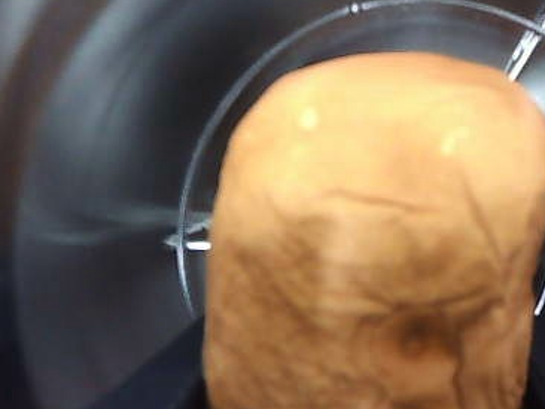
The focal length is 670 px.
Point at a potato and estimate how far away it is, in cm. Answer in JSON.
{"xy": [381, 268], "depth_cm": 7.1}
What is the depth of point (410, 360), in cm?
7.1
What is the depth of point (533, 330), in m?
0.103
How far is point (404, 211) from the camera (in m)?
0.071
